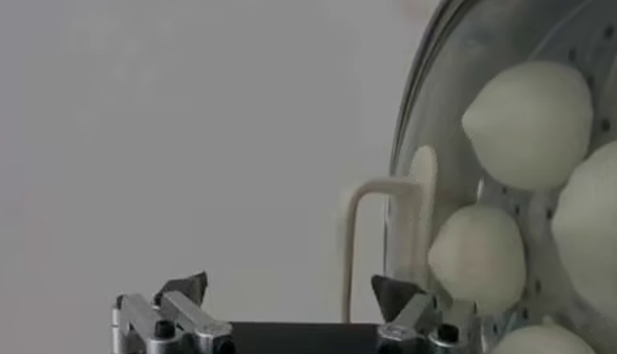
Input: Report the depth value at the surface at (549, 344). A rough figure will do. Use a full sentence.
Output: The surface at (549, 344) sits 22 cm from the camera.
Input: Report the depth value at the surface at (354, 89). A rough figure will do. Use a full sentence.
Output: The surface at (354, 89) sits 52 cm from the camera.
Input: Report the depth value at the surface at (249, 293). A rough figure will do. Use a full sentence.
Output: The surface at (249, 293) sits 50 cm from the camera.
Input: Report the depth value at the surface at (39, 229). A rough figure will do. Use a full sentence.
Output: The surface at (39, 229) sits 47 cm from the camera.
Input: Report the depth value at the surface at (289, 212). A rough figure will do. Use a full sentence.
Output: The surface at (289, 212) sits 51 cm from the camera.
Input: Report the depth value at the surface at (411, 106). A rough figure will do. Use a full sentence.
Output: The surface at (411, 106) sits 31 cm from the camera.
